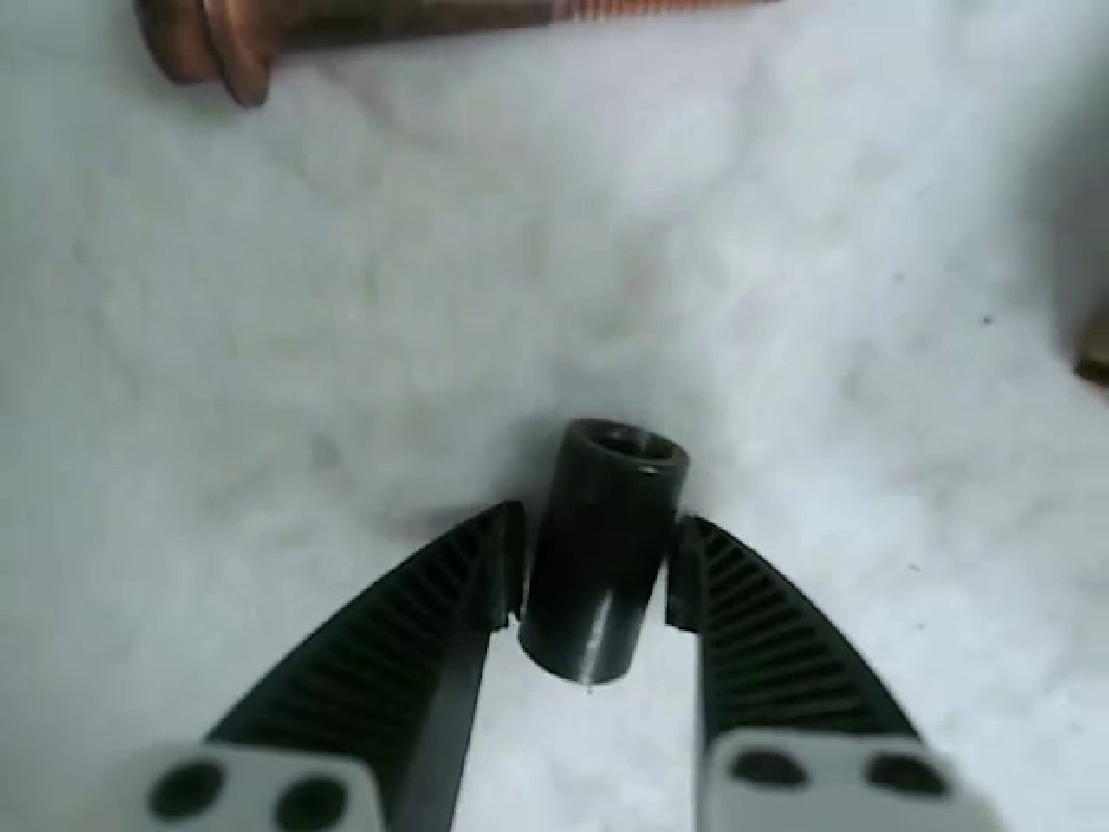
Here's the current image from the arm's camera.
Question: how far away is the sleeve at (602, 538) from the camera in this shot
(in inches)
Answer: Its depth is about 4.7in.

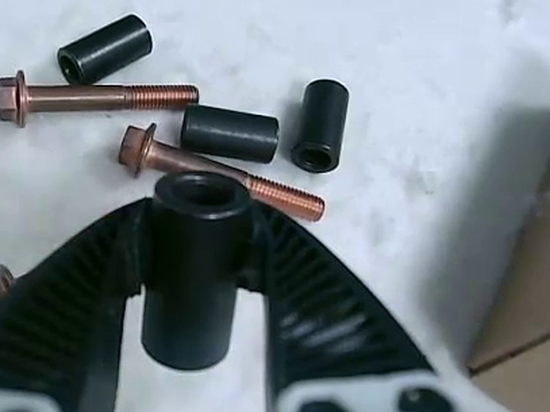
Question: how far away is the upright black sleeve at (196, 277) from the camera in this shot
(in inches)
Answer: Its depth is about 4.9in.

